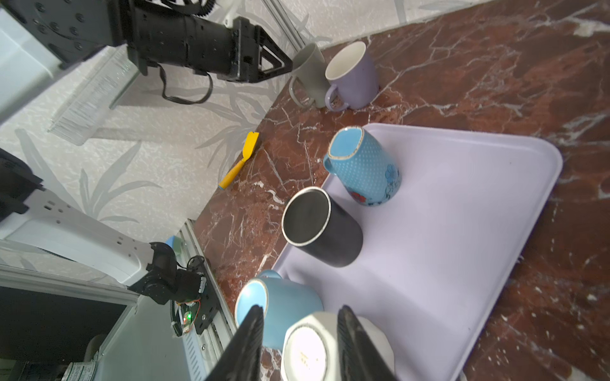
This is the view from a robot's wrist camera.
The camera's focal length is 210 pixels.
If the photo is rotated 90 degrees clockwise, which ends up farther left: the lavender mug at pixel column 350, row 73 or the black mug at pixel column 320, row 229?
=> the black mug
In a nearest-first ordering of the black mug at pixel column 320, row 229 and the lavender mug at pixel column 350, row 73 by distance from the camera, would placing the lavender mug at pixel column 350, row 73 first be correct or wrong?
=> wrong
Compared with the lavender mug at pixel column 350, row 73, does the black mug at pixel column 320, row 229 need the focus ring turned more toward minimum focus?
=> yes
